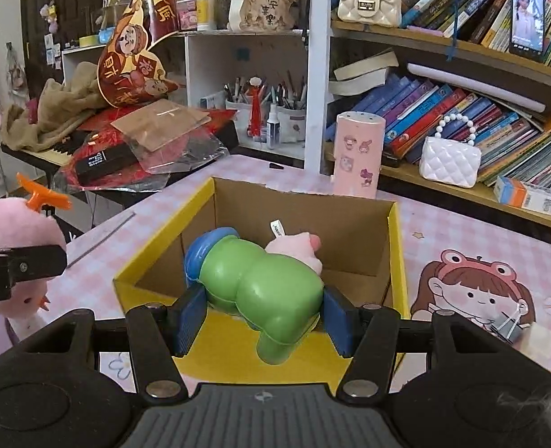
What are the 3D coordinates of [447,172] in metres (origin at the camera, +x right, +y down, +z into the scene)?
(0.357, -0.104, 0.624)

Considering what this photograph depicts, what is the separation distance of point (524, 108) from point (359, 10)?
408 mm

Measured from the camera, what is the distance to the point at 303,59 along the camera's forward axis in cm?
93.8

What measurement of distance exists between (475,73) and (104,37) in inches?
49.08

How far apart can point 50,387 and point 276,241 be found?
0.357m

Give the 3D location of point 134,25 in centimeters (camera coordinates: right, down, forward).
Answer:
(-40.8, -57.5, 78.8)

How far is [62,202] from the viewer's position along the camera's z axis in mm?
193

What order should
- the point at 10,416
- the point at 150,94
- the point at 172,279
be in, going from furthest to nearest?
the point at 150,94, the point at 172,279, the point at 10,416

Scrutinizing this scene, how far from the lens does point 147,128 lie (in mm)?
761

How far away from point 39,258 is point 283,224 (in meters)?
0.333

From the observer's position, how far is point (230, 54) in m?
0.999

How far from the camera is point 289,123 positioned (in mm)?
887

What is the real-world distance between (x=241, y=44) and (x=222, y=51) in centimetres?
8.9

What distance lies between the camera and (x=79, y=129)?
895mm

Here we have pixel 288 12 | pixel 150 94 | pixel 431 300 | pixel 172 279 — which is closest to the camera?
pixel 172 279

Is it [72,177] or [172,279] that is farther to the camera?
[72,177]

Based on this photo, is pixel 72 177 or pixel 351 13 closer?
pixel 351 13

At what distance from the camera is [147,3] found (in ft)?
2.533

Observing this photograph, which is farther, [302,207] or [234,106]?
[234,106]

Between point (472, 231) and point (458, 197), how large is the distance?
109 mm

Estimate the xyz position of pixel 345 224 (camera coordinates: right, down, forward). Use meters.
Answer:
(0.090, 0.001, 0.426)

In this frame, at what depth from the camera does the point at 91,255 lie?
0.473 m

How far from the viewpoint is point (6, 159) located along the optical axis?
75.30 inches
